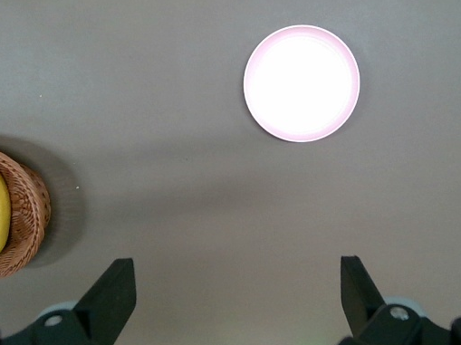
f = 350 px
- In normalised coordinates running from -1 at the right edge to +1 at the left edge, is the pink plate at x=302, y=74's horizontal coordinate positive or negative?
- negative
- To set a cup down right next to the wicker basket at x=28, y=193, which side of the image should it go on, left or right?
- left
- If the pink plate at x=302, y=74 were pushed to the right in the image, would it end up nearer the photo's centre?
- no
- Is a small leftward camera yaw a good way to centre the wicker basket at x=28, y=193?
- yes
